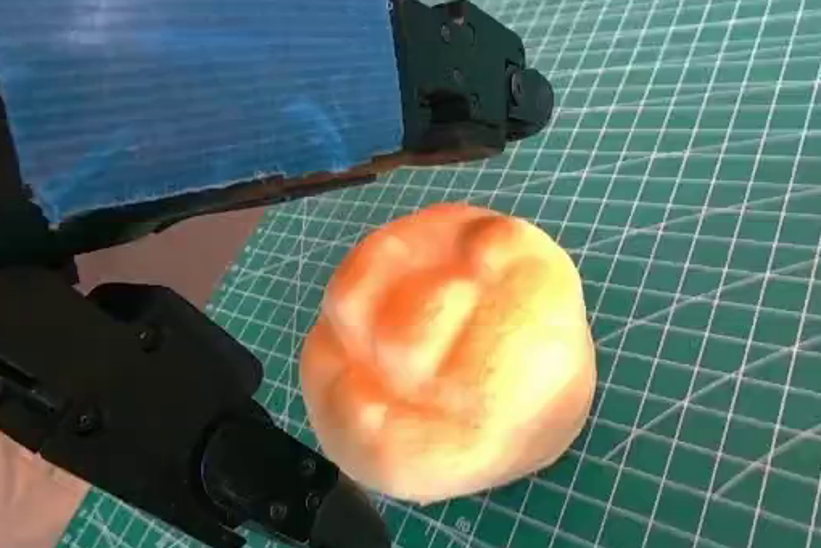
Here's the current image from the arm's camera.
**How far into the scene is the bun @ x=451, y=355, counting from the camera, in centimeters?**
14.1

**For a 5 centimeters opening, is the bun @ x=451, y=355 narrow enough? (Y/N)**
N

